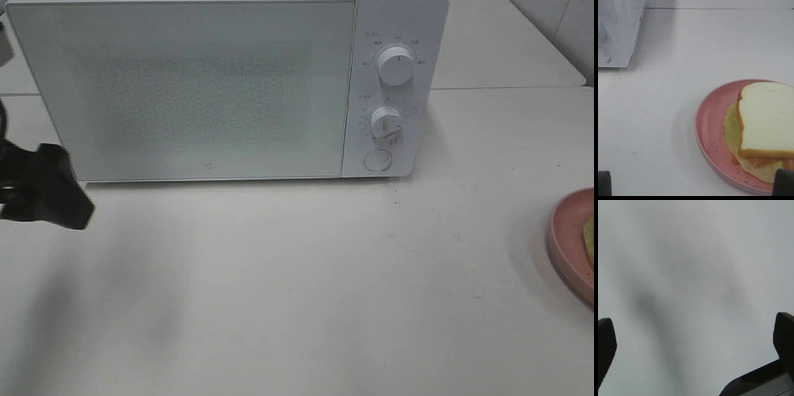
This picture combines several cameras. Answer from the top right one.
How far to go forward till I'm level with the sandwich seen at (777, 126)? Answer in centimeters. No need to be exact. 25 cm
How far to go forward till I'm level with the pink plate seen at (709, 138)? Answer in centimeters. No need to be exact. 28 cm
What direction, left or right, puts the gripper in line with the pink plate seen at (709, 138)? right
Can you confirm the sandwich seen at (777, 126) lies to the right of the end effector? yes
